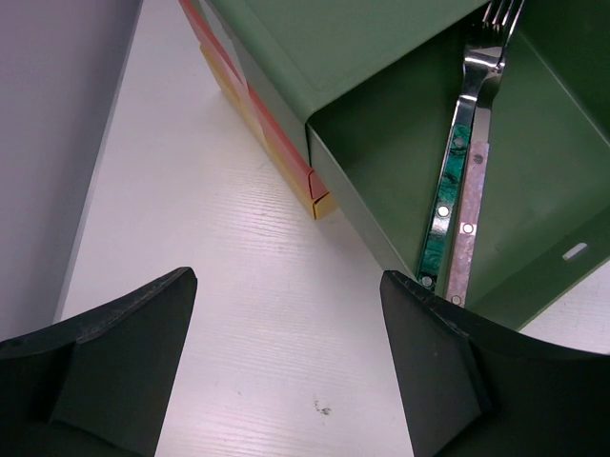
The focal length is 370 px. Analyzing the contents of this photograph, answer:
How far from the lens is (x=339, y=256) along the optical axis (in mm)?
388

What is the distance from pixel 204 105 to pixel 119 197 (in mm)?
145

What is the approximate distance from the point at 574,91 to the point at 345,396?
310 mm

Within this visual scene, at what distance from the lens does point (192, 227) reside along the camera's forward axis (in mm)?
406

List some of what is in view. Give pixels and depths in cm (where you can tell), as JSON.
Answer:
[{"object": "orange-red drawer", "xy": [291, 152]}, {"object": "pink-handled utensil", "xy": [474, 195], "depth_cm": 23.3}, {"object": "teal-handled fork", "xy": [446, 190], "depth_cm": 23.5}]

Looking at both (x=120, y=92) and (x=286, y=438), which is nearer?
(x=286, y=438)

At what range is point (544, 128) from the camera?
249 mm

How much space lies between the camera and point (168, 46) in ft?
1.513

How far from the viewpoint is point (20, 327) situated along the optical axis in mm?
388

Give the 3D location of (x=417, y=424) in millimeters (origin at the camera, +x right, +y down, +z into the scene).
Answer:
(33, 54, 105)

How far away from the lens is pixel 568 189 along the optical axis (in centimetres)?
24.3

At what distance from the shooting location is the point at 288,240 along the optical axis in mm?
395

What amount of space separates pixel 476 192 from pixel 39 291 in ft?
1.437

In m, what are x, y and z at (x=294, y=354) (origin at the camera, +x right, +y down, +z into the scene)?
(-0.006, 0.119, 0.369)

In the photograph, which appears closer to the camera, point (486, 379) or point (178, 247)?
point (486, 379)

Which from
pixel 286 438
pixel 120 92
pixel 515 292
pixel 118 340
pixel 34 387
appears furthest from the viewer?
pixel 120 92

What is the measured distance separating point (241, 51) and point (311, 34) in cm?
4.5

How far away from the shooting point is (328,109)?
0.251m
